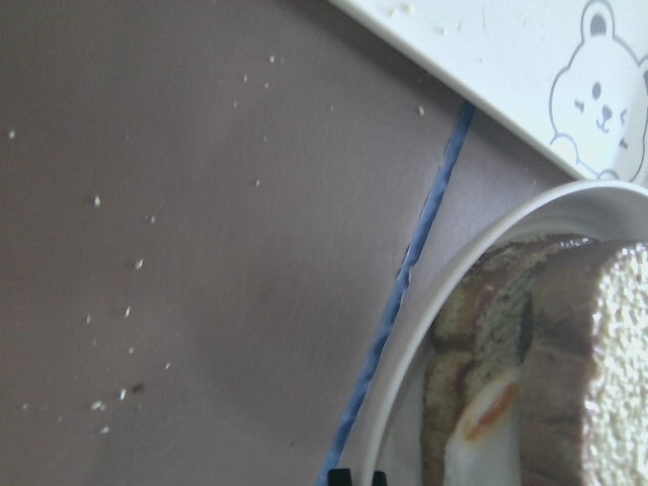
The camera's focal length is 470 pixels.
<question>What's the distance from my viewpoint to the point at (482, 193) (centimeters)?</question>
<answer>27 centimeters</answer>
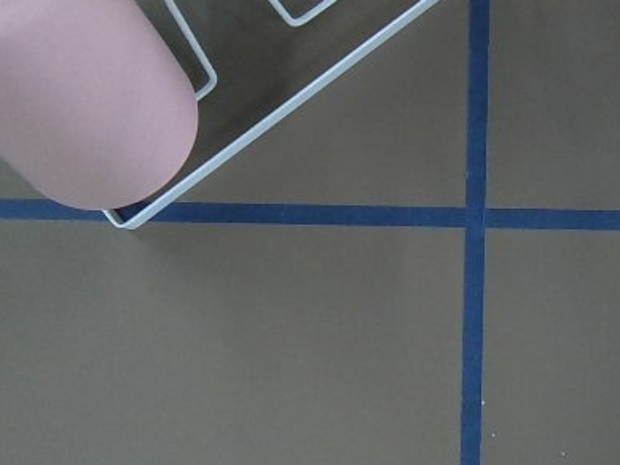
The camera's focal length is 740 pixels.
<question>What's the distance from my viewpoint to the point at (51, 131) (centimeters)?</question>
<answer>26 centimeters</answer>
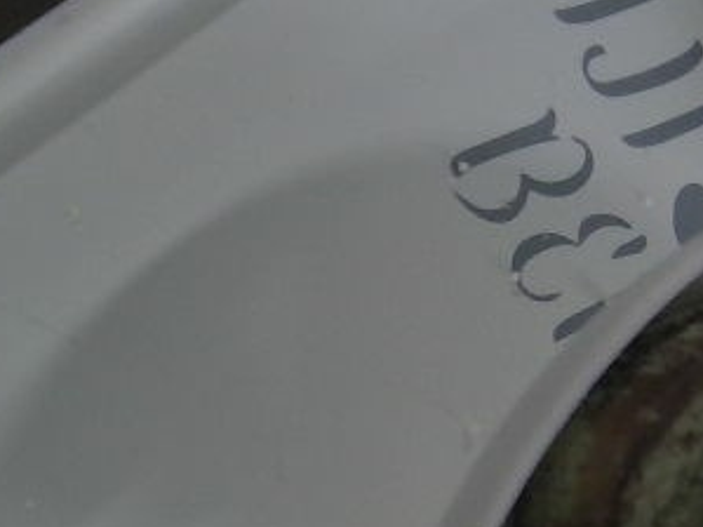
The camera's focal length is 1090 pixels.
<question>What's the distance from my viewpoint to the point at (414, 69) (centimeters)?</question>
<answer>20 centimeters</answer>
